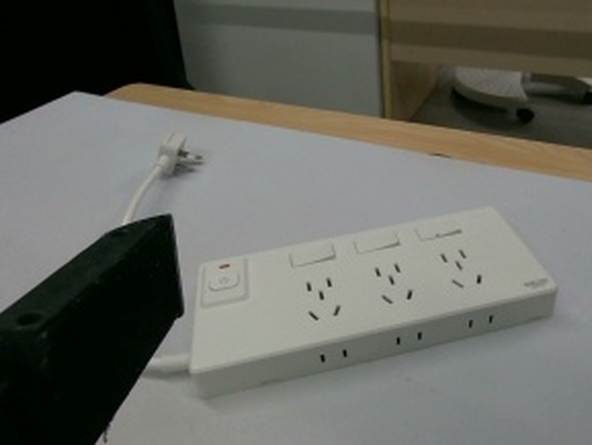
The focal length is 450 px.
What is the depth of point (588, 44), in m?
1.31
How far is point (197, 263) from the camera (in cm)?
33.6
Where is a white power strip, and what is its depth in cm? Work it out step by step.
Position in the image: (312, 306)
Edges: (192, 333), (532, 256)
Size in the image = √((532 - 192)² + (333 - 256)²) = 349 px
Actual size ≈ 21.2 cm
Distance from the camera = focal length × actual size / size in the image = 450 × 21.2 / 349 = 27.3 cm
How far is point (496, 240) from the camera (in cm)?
29.7
